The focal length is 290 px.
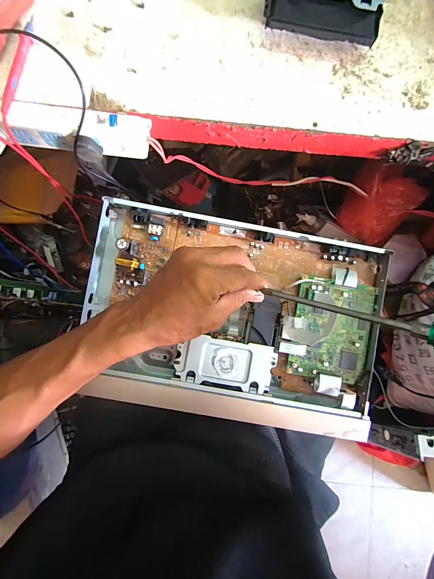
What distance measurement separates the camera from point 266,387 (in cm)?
39.8

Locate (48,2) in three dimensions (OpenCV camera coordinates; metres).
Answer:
(-0.206, -0.351, 0.353)

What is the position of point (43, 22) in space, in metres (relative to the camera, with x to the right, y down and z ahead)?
(-0.210, -0.322, 0.349)

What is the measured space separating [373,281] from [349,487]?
87.2 centimetres

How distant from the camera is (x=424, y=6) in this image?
37.6cm

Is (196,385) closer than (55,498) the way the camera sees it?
No

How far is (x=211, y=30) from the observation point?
1.191 feet

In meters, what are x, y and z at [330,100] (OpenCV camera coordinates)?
(0.141, -0.235, 0.358)

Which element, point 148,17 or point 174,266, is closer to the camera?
point 174,266

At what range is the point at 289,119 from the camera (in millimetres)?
353

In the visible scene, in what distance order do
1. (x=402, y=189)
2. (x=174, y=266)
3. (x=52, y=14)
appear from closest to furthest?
1. (x=174, y=266)
2. (x=52, y=14)
3. (x=402, y=189)

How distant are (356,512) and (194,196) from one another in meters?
1.11

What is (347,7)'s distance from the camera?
33.0 centimetres

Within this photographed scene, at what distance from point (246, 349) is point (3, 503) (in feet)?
1.65

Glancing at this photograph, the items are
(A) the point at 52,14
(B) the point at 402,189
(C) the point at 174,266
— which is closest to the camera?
(C) the point at 174,266

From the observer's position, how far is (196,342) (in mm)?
396

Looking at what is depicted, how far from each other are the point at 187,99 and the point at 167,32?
0.09 metres

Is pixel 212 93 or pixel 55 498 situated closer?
pixel 55 498

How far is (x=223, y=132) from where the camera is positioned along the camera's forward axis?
1.216ft

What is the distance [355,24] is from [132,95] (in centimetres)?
27.3

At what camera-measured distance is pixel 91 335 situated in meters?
0.28

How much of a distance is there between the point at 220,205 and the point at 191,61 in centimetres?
60.0

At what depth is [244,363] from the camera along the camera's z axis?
398 mm
